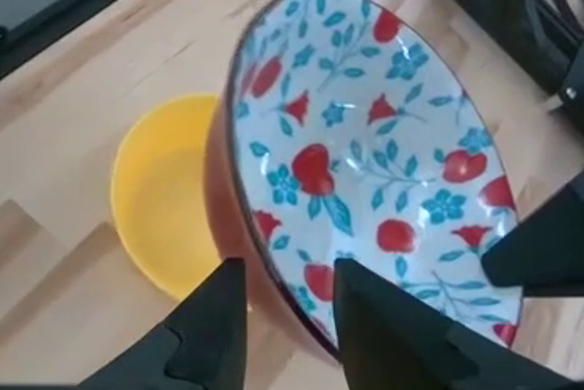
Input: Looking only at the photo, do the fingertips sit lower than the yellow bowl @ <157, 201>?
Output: yes
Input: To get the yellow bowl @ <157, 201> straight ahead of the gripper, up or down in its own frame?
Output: down
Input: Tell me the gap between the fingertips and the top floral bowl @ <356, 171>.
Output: roughly 4 in
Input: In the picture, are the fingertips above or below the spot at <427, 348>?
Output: above
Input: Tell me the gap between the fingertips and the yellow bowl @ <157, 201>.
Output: roughly 8 in
